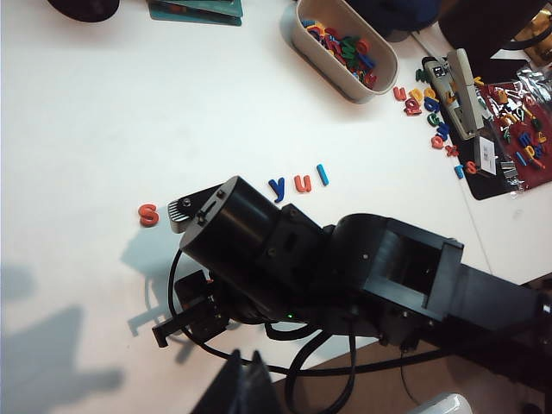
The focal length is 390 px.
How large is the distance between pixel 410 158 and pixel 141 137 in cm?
42.1

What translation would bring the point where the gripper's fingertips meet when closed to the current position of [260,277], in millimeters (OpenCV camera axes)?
(-4, 4, 140)

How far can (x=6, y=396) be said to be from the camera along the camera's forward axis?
1.122 ft

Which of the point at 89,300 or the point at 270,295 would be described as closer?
the point at 270,295

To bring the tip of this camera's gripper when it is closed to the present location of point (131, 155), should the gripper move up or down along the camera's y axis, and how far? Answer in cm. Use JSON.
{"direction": "up", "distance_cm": 9.8}

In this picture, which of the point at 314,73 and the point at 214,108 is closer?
the point at 214,108

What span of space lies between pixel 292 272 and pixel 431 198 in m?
0.476

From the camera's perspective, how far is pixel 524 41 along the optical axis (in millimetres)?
798

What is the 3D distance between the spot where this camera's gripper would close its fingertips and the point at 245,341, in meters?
0.369

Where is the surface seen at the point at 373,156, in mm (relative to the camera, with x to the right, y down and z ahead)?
(142, -81, 616)

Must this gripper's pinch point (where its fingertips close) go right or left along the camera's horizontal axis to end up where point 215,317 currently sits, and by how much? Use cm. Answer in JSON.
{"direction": "left", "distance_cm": 5.1}

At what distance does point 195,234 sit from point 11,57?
35.0cm

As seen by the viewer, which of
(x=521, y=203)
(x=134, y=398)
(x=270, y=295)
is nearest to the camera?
(x=270, y=295)

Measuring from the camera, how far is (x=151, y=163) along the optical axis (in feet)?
1.502

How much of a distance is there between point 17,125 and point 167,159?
0.153m

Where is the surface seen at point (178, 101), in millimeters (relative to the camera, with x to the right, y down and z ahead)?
(-132, -135, 495)

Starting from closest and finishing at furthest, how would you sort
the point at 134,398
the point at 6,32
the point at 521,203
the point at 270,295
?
the point at 270,295 < the point at 134,398 < the point at 6,32 < the point at 521,203

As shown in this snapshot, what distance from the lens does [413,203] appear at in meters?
0.626

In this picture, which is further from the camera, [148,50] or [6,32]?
[148,50]

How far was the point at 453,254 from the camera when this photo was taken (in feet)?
0.712

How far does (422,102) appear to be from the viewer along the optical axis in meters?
0.702

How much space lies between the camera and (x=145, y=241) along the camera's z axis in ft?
1.412

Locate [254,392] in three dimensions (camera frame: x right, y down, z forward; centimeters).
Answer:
(-0.6, 3.8, 8.2)

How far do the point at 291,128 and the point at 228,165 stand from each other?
0.117m

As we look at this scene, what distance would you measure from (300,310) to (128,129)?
32.8 cm

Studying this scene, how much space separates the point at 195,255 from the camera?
0.240 meters

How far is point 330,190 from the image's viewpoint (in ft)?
1.840
